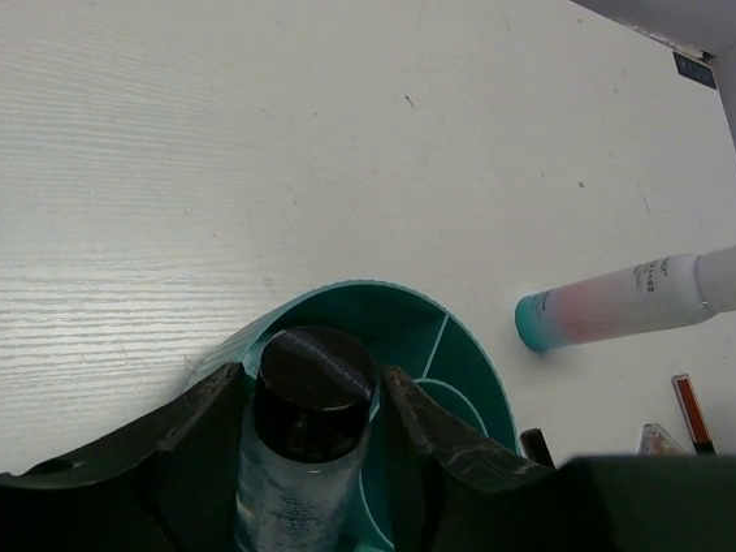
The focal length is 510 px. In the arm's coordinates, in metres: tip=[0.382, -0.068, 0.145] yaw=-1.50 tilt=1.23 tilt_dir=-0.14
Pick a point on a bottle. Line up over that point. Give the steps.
Bottle: at (674, 292)
Where the gripper would land: (309, 374)
Gap right in the picture ≈ 0.249 m
Gap up in the picture ≈ 0.074 m
Picture right, in the arm's axes = (cos(yaw), sin(yaw)) = (cos(-1.50), sin(-1.50)) = (0.071, -0.997)
Picture up, in the arm's axes = (-sin(yaw), cos(yaw)) = (0.997, 0.071)
Move = gap right × picture right + gap up × picture up = 0.249 × (0.071, -0.997) + 0.074 × (0.997, 0.071) = (0.091, -0.243) m
New position = tip + move = (0.382, -0.068) + (0.091, -0.243) = (0.473, -0.311) m
Distance to move = √(0.091² + (-0.243)²) = 0.259 m
Lined up already (within 0.02 m)? 0.259 ≥ 0.02, so no
